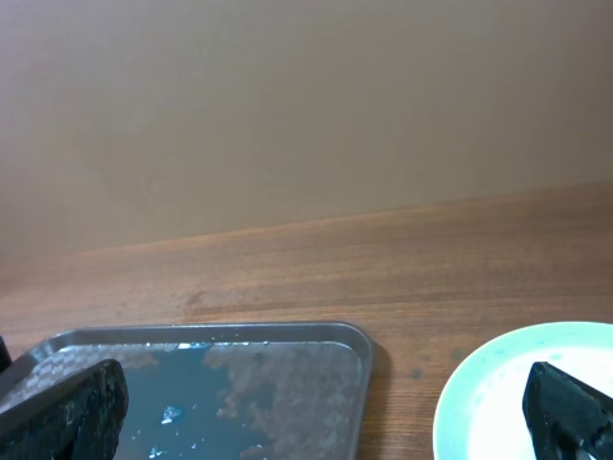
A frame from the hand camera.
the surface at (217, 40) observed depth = 55.8 cm.
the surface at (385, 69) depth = 52.6 cm.
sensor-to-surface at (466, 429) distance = 26.1 cm.
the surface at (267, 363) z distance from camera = 37.8 cm.
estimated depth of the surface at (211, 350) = 41.8 cm.
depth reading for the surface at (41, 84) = 65.2 cm.
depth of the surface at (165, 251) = 69.4 cm.
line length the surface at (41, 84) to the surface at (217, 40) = 30.6 cm.
